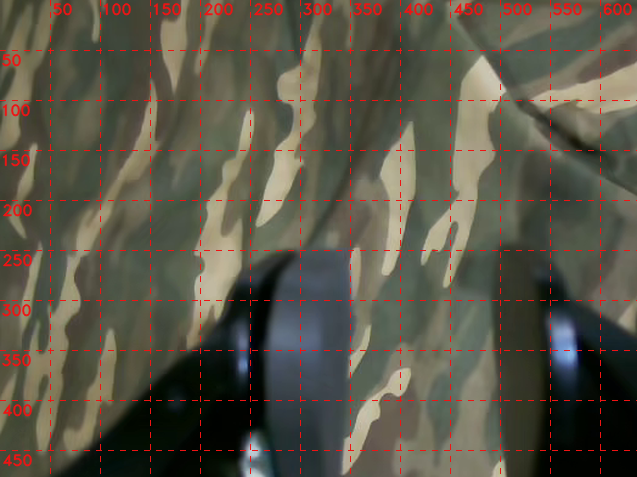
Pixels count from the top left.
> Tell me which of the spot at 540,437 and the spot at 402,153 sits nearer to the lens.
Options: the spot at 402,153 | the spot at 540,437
the spot at 540,437
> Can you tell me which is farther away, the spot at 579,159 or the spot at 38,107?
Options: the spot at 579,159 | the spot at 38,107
the spot at 38,107
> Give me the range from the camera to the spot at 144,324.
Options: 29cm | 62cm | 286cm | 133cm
29cm
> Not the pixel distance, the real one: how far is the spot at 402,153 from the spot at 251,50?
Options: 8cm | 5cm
8cm
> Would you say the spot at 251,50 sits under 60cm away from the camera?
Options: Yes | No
Yes
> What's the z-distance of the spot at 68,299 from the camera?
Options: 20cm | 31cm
31cm
